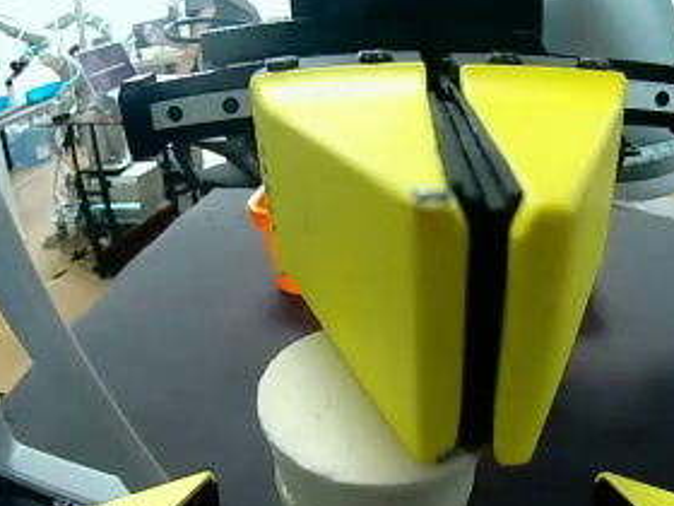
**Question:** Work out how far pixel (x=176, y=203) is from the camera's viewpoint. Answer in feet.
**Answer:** 8.6

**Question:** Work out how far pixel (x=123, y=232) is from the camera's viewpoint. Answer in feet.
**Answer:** 7.7

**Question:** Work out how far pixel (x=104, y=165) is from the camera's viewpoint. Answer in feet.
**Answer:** 8.5

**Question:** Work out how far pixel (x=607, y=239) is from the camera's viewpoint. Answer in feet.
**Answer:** 1.8

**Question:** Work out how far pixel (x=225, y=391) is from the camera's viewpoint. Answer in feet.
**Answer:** 1.2

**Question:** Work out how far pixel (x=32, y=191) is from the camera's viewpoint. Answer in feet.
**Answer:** 11.4

